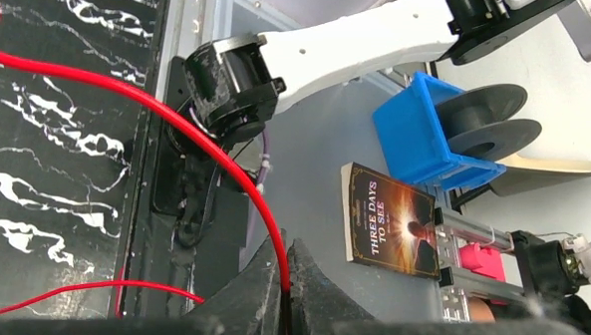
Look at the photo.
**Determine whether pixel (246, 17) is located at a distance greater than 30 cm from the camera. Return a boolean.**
True

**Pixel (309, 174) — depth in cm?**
Approx. 59.8 cm.

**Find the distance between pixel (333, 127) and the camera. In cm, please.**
Approx. 67.8 cm.

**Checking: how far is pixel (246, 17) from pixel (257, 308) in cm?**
Approx. 61.8 cm.

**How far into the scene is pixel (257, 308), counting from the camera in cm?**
Approx. 8.0 cm.

